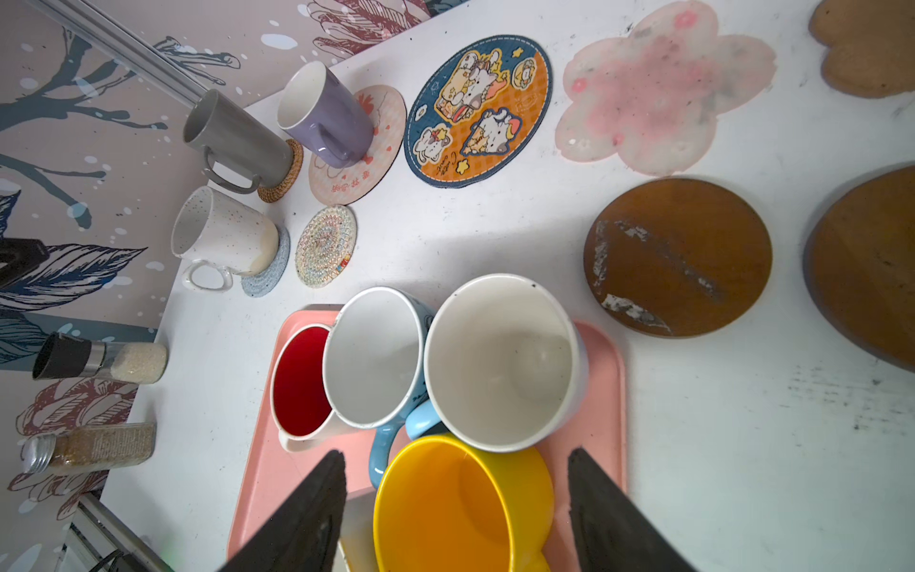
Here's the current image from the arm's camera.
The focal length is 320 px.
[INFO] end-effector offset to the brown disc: 15 centimeters to the right, 0 centimeters up, 14 centimeters forward
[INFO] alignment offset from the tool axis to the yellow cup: 0 centimeters to the right, 16 centimeters down
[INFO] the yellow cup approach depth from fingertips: 8 centimeters
